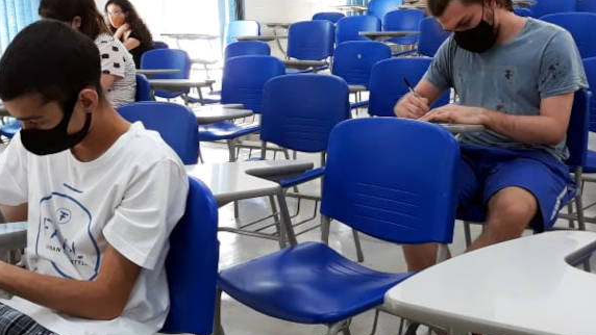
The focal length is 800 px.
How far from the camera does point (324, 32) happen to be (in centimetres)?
651

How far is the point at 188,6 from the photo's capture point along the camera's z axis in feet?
26.7

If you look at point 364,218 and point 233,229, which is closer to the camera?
point 364,218

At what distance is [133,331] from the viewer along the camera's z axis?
1451mm

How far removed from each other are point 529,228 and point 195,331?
1.25 metres

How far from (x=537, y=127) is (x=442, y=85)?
47cm

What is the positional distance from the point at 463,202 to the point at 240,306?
1.00m

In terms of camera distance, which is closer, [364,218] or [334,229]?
[364,218]

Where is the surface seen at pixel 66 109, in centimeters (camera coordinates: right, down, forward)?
(-42, -10, 143)

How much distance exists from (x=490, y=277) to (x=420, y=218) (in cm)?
79

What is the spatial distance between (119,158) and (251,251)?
2.19 metres

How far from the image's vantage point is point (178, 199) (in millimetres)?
1475

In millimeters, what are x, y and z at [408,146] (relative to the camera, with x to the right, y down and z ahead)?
(292, -56, 2110)

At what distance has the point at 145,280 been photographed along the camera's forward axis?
1.49 metres

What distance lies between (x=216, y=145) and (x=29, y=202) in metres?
4.34

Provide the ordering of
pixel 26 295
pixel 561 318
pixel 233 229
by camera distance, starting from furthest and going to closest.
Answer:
pixel 233 229
pixel 26 295
pixel 561 318

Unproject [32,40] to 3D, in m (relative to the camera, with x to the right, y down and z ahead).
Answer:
(-0.47, -0.22, 1.40)

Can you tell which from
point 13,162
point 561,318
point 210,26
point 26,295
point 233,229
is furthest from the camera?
point 210,26

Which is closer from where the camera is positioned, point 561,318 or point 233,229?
point 561,318

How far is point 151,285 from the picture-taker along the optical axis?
151 cm

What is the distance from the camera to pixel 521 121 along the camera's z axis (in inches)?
92.7

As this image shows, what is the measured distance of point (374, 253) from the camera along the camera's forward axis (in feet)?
11.4

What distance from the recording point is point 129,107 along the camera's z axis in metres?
2.78
